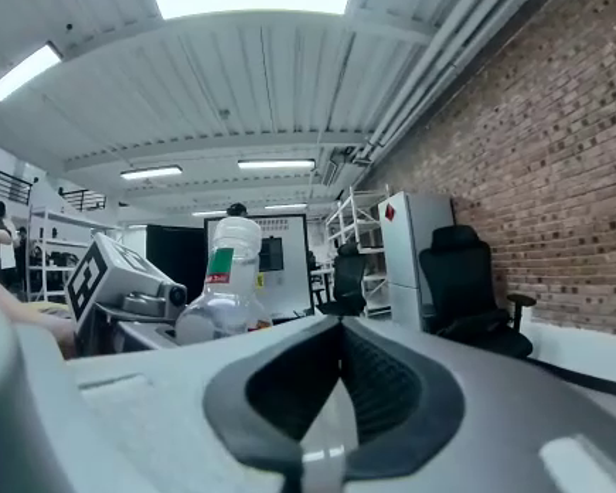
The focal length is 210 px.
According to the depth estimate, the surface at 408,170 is two hundred forty-seven centimetres from the camera.
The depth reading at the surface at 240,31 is one hundred twenty-five centimetres.
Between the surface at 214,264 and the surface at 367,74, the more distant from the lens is the surface at 367,74.
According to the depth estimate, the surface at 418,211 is one hundred sixty-eight centimetres from the camera.
